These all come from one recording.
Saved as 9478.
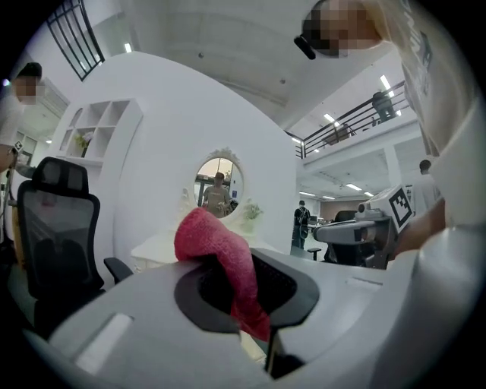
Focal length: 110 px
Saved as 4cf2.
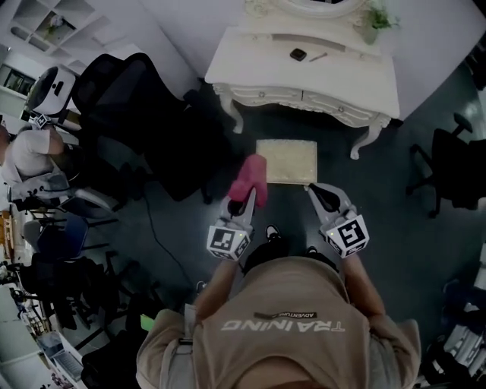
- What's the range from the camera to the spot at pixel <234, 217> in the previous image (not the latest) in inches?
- 42.3 in
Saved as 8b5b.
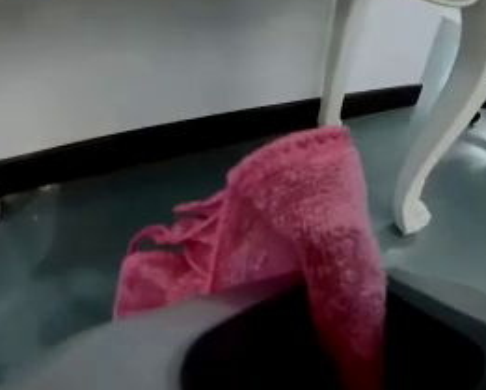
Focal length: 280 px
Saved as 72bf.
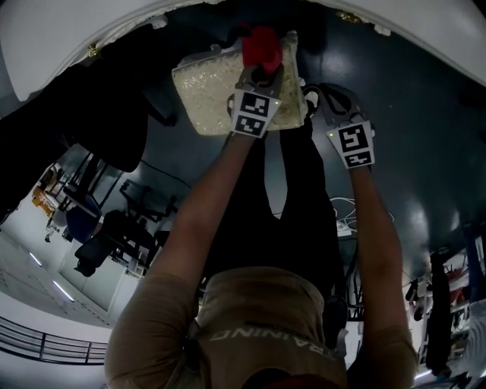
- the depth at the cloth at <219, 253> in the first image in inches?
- 2.7 in
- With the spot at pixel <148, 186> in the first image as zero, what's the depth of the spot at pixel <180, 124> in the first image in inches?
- 5.7 in
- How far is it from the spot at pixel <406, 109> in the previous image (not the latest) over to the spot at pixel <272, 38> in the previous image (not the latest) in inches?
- 24.4 in
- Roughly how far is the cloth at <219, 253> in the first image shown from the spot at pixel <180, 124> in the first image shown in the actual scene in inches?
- 54.1 in
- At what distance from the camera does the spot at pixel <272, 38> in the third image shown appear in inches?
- 24.3 in
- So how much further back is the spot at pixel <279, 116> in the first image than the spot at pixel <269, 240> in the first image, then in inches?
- 141.1 in
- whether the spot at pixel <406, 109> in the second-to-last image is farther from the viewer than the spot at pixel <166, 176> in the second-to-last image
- Yes
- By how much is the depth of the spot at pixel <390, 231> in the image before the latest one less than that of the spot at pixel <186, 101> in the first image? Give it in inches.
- 18.2 in
